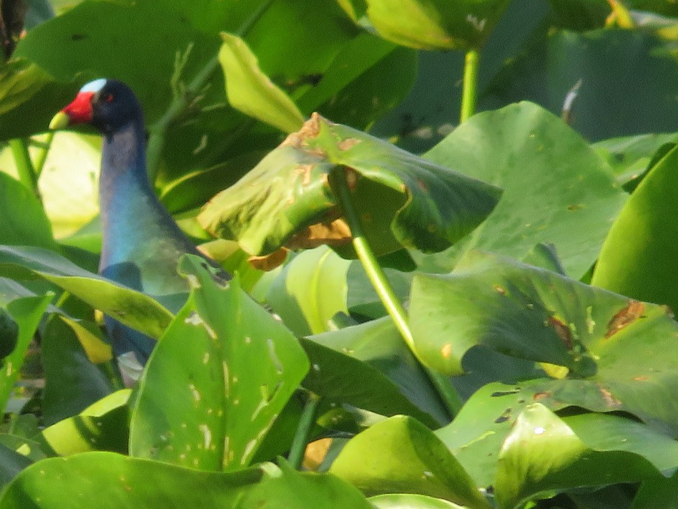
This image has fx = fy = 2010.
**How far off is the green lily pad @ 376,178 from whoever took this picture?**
About 4.1 ft.

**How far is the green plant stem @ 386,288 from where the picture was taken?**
4.2 ft from the camera.

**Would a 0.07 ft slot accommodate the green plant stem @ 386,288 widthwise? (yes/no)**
yes

